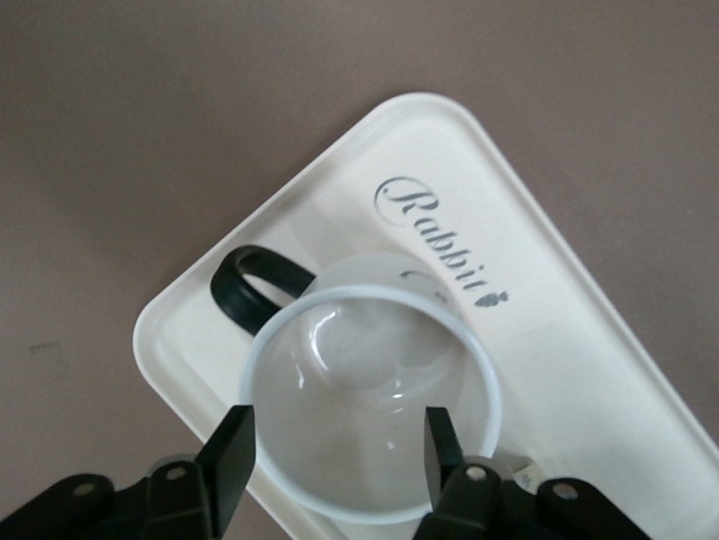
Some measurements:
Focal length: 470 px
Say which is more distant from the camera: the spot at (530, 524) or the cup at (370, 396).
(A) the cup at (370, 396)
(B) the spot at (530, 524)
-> (A)
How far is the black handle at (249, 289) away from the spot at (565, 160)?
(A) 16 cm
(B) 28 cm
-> (A)
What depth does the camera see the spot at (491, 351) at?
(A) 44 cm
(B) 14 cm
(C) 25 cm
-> (C)
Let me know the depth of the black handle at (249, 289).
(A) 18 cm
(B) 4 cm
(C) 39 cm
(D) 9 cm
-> (A)
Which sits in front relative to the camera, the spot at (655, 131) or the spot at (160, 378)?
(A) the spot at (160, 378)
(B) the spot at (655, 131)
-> (B)
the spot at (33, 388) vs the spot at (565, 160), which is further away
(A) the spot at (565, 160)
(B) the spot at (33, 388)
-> (B)
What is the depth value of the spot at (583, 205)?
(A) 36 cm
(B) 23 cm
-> (B)
